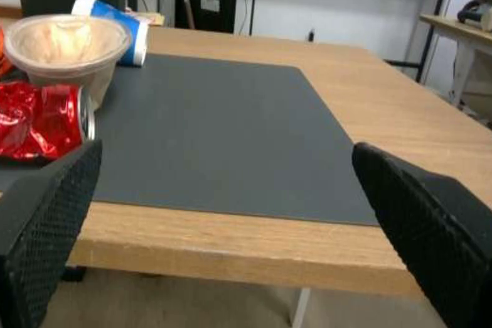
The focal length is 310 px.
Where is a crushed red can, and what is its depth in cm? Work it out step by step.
Position in the image: (20, 120)
Endpoints: (14, 158), (22, 81)
Span in the image = sqrt((22 - 14)^2 + (158 - 81)^2) = 77 px
Actual span: about 7.2 cm
Depth = focal length * actual span / span in the image = 310 * 7.2 / 77 = 29.0 cm
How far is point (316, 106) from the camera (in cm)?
44.9
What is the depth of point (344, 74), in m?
0.60
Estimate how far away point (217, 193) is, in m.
0.27
